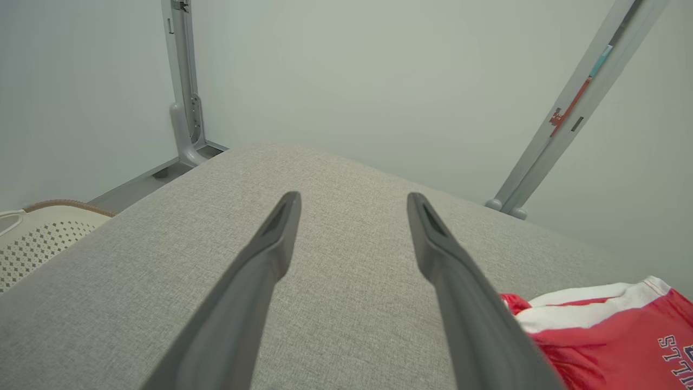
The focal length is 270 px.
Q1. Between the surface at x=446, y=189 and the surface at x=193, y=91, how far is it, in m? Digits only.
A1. 0.858

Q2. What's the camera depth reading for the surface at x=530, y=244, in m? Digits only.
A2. 0.364

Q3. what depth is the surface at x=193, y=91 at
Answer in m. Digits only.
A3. 0.854

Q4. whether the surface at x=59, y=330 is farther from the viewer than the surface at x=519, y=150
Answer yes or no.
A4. no

